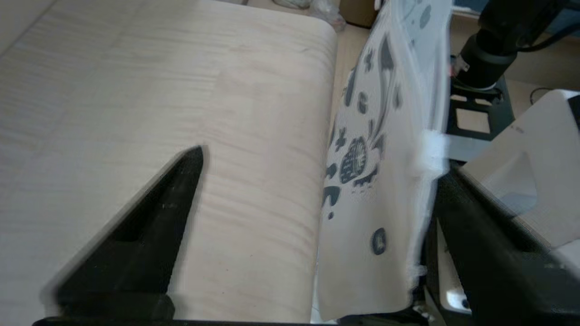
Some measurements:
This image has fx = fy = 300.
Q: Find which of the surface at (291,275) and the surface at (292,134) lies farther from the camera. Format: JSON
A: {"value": "surface at (292,134)"}
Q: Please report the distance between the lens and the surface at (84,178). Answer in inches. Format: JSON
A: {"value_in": 10.0}
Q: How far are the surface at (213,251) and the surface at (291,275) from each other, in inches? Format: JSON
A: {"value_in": 2.6}
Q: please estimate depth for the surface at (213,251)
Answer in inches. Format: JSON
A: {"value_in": 9.2}
